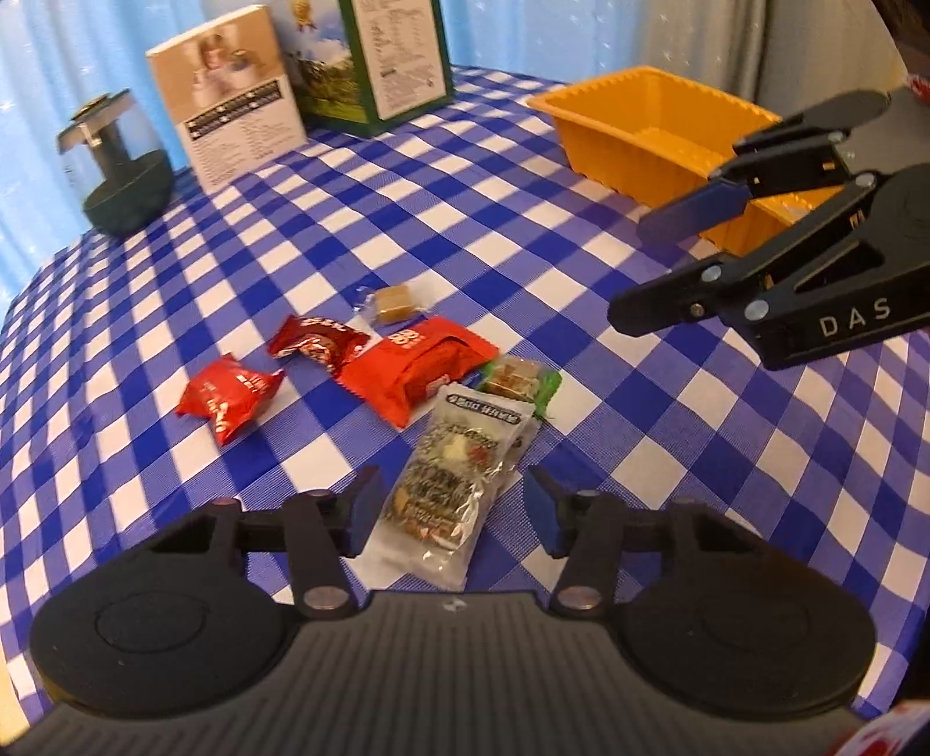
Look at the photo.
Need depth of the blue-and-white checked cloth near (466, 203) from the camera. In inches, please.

About 12.2 in.

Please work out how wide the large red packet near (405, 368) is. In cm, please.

About 3.5 cm, judging by the image.

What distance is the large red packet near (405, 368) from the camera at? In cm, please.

Close to 19.7 cm.

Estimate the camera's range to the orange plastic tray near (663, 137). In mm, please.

Its depth is about 361 mm.

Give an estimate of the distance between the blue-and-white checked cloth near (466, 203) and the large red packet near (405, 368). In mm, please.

About 169 mm, straight-line.

